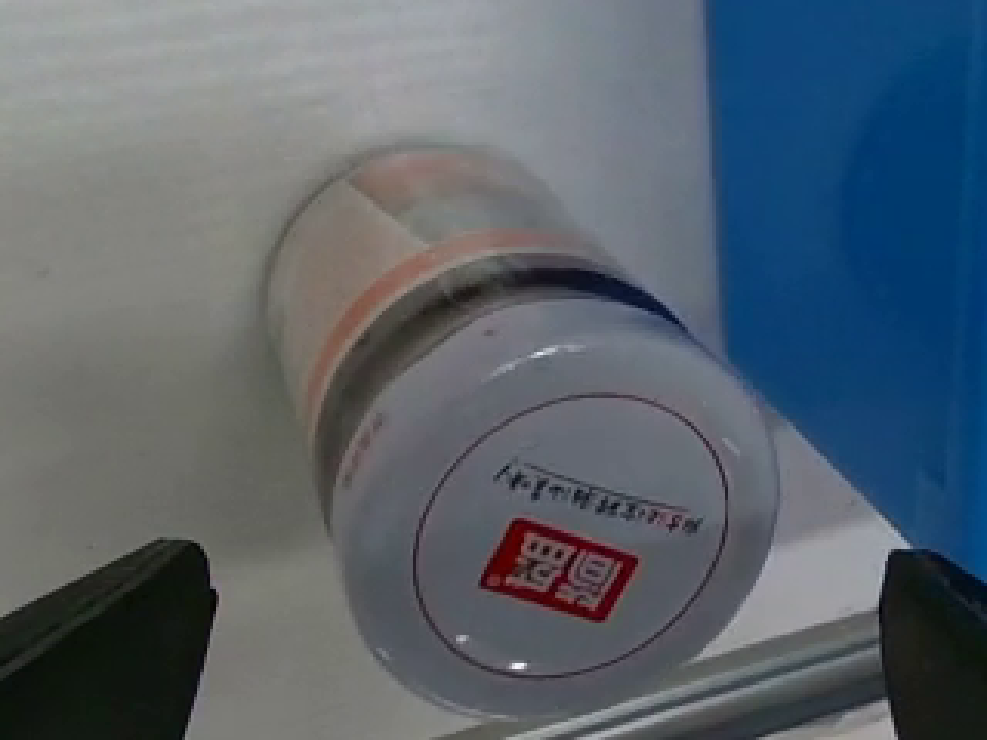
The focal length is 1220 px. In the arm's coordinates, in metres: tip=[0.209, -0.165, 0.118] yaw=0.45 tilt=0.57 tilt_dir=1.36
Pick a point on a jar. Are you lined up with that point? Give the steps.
Jar: at (528, 519)
Where the gripper would land: (513, 535)
Error right in the picture ≈ 0.002 m
Error up in the picture ≈ 0.001 m
Picture right, in the arm's axes = (cos(yaw), sin(yaw)) = (cos(0.45), sin(0.45)) = (0.900, 0.435)
Picture up, in the arm's axes = (-sin(yaw), cos(yaw)) = (-0.435, 0.900)
Move = error right × picture right + error up × picture up = 0.002 × (0.900, 0.435) + 0.001 × (-0.435, 0.900) = (0.001, 0.002) m
Goal = tip + move = (0.209, -0.165) + (0.001, 0.002) = (0.210, -0.163) m
Length of the move = √(0.001² + 0.002²) = 0.002 m
Lined up (within 0.02 m)? 0.002 < 0.02, so yes
